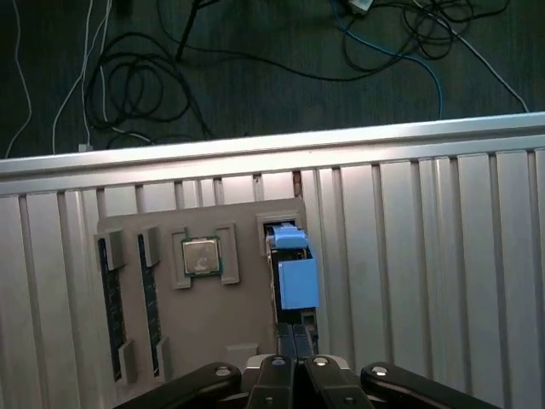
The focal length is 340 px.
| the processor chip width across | 3.4 cm |
